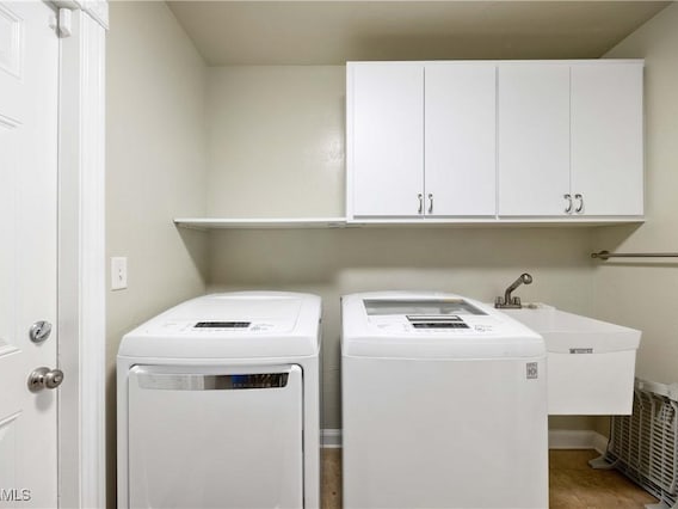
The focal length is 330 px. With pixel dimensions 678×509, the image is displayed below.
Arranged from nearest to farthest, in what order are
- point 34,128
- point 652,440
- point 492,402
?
point 34,128 < point 492,402 < point 652,440

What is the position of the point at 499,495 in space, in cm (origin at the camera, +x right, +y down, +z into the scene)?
(54, 82, 113)

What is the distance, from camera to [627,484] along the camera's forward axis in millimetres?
1709

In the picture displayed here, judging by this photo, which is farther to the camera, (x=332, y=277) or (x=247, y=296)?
(x=332, y=277)

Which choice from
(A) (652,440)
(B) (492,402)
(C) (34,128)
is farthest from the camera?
(A) (652,440)

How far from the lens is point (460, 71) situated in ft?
5.37

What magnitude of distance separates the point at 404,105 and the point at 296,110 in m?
0.73

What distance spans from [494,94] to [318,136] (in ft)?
3.25

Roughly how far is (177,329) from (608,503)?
2.09 m

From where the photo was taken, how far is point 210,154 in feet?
6.67

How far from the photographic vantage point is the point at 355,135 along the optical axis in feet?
5.38

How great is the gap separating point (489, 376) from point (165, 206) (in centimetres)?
152

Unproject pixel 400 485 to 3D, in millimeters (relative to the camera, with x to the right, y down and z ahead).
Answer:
(208, 793, 1128)

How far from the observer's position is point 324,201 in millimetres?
2060

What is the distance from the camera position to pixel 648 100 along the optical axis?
5.57 ft

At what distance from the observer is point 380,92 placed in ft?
5.36

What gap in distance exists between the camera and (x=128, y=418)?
3.37ft

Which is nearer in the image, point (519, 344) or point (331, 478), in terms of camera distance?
point (519, 344)

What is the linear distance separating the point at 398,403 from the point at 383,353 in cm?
18

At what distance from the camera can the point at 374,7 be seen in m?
1.53

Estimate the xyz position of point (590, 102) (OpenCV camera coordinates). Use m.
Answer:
(1.24, -0.75, 1.66)

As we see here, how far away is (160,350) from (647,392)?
2.17 metres
